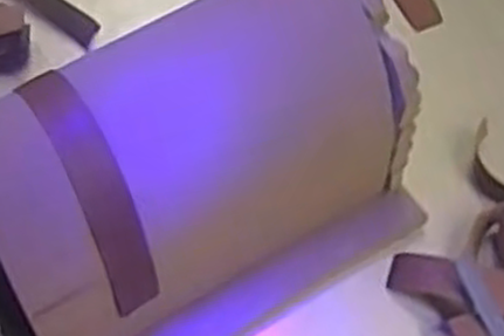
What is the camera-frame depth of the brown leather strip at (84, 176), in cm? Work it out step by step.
Opposite edges: (42, 74), (148, 301)
True size across the line of sight ≈ 10.8 cm
Size in the image = √((148 − 42)² + (301 − 74)²) = 251 px
Focal length ≈ 890 px
Depth = focal length × true size ÷ size in the image = 890 × 10.8 ÷ 251 = 38.3 cm
